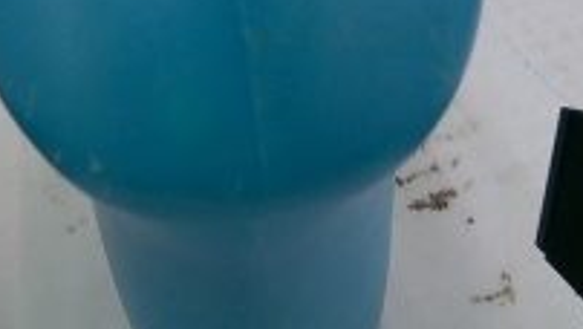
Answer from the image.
[request] What distance separates the spot at pixel (477, 177) from the spot at pixel (509, 18) in cm?
[reply] 7.9cm
[request] From the camera's point of view, which is nearer: the spot at pixel (399, 212) or the spot at pixel (509, 18)?
[reply] The spot at pixel (399, 212)
[request] Looking at this photo, what's the depth of the spot at pixel (38, 266) in cm?
[reply] 19.4cm
[request] The spot at pixel (399, 212) to the spot at pixel (492, 1), how far in cm?
[reply] 11.0cm
[request] between the spot at pixel (492, 1) and the spot at pixel (515, 307) which is further from camera
[reply] The spot at pixel (492, 1)
[request] What's the depth of the spot at pixel (500, 177) in this frame in cm?
[reply] 21.6cm
